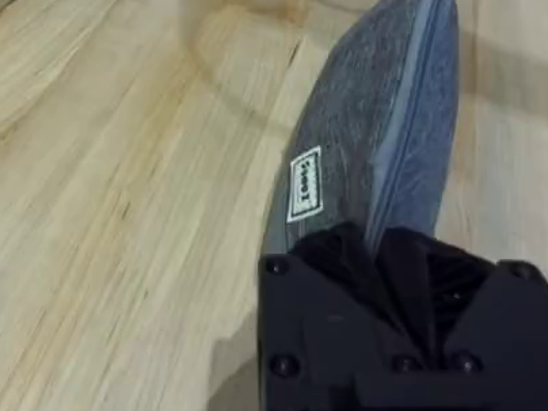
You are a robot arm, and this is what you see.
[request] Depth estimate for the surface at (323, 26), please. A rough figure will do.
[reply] 38 centimeters
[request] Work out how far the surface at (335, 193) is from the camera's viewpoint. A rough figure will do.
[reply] 20 centimeters
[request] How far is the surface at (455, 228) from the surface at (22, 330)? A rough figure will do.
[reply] 24 centimeters
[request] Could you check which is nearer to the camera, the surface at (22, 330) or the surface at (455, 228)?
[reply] the surface at (22, 330)
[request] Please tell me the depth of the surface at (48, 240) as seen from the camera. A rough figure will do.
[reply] 25 centimeters
